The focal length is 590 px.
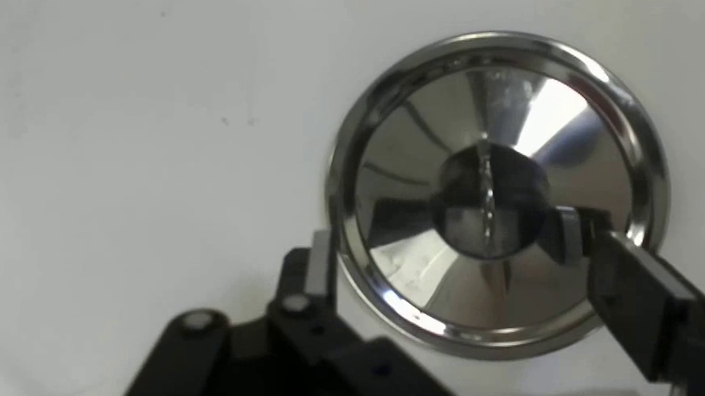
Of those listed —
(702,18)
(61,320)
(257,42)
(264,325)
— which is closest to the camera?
(264,325)

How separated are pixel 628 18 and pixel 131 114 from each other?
16.7 centimetres

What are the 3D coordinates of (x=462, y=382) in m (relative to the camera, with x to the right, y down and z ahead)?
(0.036, 0.061, 0.194)

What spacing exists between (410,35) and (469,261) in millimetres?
75

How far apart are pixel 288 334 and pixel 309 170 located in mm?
93

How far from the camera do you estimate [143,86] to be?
20.8cm

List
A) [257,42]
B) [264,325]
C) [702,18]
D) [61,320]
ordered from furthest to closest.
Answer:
[61,320] > [257,42] > [702,18] > [264,325]

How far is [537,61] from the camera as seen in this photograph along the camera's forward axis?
0.580 feet

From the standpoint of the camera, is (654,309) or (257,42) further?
(257,42)

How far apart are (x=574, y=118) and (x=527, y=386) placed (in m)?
0.087

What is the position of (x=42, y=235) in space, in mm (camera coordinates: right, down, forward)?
(-117, 14, 222)

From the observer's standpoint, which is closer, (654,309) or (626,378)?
(654,309)

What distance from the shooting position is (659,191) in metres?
0.173

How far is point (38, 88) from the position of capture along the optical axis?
0.707 ft

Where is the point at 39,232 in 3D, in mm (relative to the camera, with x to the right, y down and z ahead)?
(-118, 13, 222)

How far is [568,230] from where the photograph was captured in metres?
0.179

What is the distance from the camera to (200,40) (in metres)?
0.202

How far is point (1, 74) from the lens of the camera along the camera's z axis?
0.714 ft

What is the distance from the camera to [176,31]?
203mm

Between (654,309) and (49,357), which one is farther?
(49,357)

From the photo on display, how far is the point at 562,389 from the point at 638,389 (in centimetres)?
2.2

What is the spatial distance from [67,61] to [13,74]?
2.3cm

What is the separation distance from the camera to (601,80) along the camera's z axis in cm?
17.5
